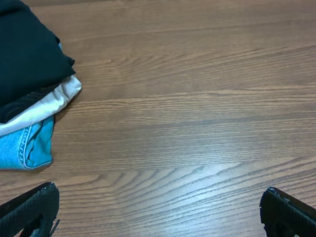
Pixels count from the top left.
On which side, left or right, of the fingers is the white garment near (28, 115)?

left

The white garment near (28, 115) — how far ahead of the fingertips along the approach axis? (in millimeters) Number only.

277

